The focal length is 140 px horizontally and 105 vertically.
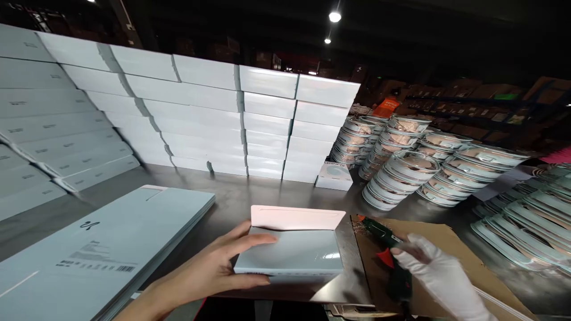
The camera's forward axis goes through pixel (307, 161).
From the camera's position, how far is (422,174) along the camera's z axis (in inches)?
15.32

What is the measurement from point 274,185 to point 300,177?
0.137 meters

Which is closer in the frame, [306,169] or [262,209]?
[262,209]

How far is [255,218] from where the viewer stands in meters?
0.215

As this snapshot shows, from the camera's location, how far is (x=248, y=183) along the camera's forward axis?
2.054 ft

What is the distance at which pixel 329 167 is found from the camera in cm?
64.3

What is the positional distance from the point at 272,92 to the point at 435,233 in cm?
71.2

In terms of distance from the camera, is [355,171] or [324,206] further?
[355,171]

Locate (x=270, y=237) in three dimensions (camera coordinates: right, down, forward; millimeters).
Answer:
(-54, 148, 209)

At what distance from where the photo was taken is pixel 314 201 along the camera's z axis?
652mm

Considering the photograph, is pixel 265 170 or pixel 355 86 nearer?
pixel 355 86

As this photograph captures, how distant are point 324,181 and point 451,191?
0.505 metres

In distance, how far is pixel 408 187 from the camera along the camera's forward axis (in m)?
0.431

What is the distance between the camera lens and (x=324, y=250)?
0.206 m

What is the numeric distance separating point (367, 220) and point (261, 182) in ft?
1.443

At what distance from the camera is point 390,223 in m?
0.453

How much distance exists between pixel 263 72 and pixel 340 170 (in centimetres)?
50.8

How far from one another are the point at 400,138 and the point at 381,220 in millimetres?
386

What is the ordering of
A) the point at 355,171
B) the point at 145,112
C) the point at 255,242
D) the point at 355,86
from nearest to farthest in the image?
the point at 255,242 < the point at 355,86 < the point at 145,112 < the point at 355,171

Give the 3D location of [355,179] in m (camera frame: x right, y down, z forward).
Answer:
(0.271, 0.129, 0.779)

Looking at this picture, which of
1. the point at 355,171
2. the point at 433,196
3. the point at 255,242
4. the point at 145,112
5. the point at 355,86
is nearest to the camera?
the point at 255,242

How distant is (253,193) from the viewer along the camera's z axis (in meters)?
0.662

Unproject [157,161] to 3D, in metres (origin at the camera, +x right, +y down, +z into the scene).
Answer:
(-0.595, -0.003, 0.564)
